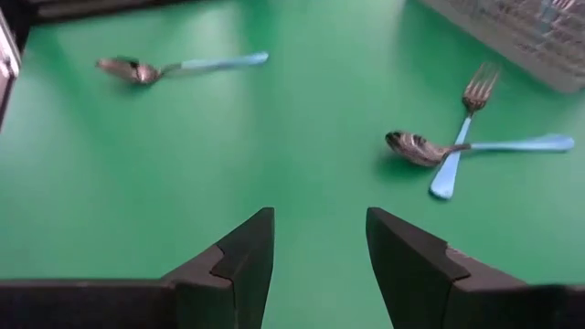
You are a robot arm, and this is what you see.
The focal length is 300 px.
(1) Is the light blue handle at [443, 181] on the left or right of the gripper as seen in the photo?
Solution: Right
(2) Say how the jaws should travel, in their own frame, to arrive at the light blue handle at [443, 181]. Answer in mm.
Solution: Right 125 millimeters, then down 51 millimeters, then forward 150 millimeters
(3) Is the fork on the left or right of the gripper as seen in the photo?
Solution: Right
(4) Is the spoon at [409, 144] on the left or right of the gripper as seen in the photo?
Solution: Right
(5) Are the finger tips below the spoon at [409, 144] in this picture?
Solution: Yes
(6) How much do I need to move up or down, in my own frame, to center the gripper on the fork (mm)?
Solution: Up 18 millimeters
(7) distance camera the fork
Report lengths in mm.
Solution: Roughly 344 millimeters
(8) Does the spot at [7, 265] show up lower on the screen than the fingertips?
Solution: Yes
